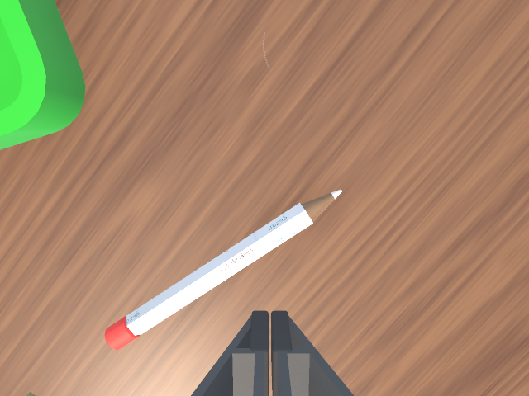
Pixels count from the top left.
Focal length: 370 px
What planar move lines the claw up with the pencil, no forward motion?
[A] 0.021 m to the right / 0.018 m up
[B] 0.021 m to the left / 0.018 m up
B
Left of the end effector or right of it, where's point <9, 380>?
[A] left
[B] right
A
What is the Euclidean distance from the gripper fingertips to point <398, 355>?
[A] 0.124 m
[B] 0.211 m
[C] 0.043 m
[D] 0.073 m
D
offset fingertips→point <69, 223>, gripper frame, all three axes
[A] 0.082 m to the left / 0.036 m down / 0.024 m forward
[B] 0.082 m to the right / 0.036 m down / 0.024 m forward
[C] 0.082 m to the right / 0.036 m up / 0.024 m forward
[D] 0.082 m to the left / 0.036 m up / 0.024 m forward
D
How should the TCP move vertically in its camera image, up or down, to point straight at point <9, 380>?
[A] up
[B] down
B
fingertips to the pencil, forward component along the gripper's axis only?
0.017 m
